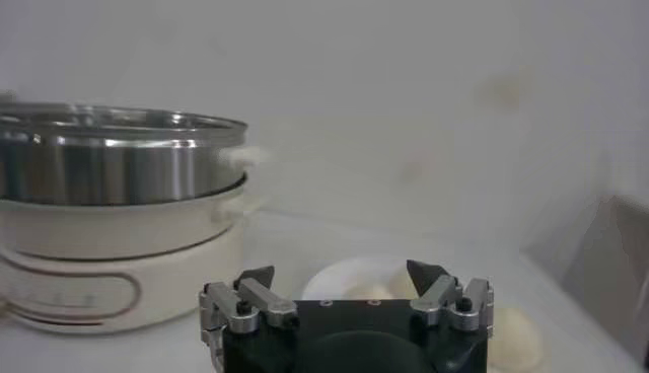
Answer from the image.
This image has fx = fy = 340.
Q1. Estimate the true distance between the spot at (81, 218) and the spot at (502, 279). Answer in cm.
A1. They're about 63.3 cm apart.

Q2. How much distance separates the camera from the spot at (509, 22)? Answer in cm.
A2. It's roughly 62.3 cm from the lens.

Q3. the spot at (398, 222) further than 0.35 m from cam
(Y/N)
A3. Y

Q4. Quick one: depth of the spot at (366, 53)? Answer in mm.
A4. Somewhere near 664 mm.

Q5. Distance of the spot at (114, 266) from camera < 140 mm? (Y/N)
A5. N

